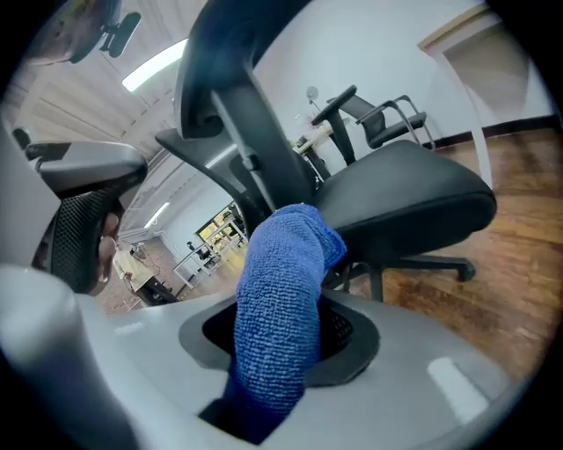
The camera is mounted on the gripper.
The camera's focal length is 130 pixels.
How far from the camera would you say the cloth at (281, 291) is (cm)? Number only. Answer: 6.2
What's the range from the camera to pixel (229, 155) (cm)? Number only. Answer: 40.7
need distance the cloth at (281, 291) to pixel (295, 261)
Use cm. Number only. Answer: 1.8
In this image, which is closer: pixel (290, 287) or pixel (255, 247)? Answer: pixel (290, 287)
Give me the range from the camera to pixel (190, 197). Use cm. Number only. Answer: 450.0
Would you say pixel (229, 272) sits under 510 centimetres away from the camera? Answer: Yes.
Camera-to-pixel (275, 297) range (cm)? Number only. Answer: 6.1
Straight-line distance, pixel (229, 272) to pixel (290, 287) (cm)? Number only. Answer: 241.2
